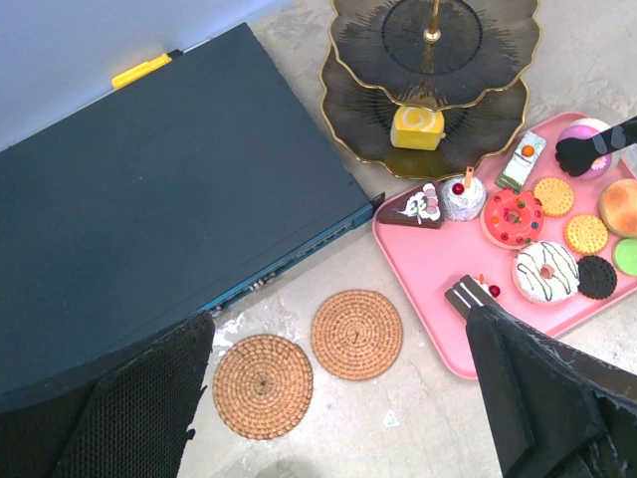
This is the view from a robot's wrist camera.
Put a dot at the midpoint of the yellow cake located at (417, 128) and the donut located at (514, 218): is the donut to the dot's left or right? -> Right.
Moving the center of a region of interest from the yellow cake located at (417, 128) over to the donut, is the horizontal move to the left or right? -> Right.
To tow the small round cake located at (464, 198) toward the nearer side edge of the picture, do you pull it left? -> No.
The small round cake located at (464, 198) would linger in the frame longest under a pan in which direction, left or right? -> Right.
If the photo were read like a map with north at the top, which of the yellow cake located at (417, 128) or the donut would be further south? -> The donut.
